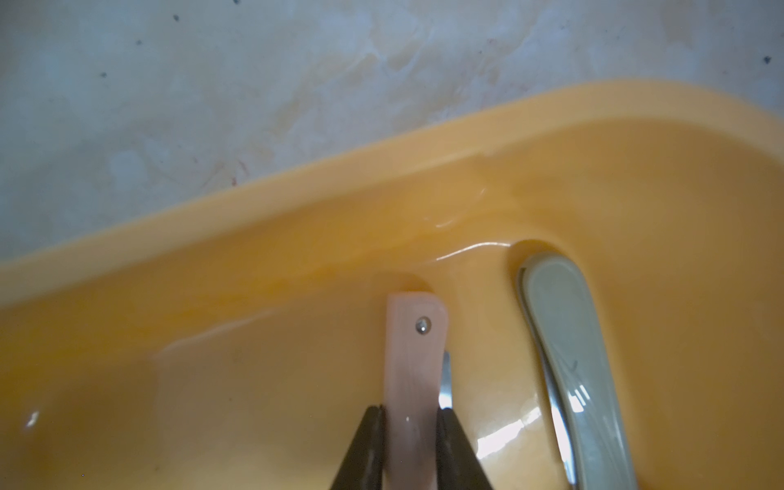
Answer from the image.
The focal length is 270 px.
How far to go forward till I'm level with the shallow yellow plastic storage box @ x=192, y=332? 5 millimetres
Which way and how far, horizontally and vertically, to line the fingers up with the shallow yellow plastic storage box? left: 66 millimetres; up: 27 millimetres
